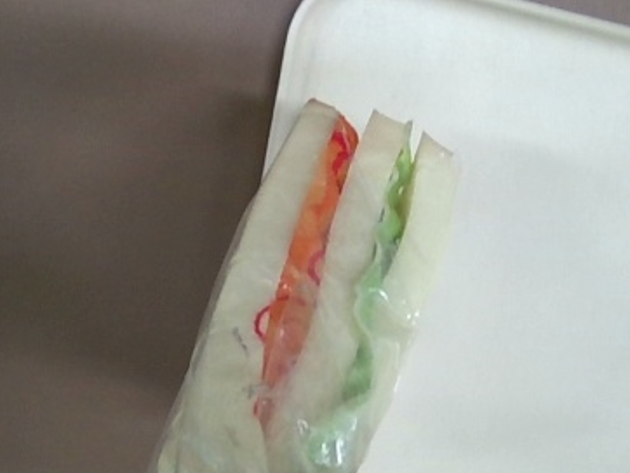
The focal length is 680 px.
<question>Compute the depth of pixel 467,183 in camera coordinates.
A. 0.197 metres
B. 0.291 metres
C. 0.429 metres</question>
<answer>B</answer>
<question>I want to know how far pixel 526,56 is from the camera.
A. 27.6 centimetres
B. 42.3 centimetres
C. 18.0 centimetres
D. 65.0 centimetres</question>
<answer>A</answer>
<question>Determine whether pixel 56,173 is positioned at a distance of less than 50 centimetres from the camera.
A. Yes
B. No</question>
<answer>A</answer>
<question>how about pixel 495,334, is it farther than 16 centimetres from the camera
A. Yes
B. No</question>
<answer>A</answer>
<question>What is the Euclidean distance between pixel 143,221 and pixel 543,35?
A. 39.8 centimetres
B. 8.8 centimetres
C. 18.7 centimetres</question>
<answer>C</answer>
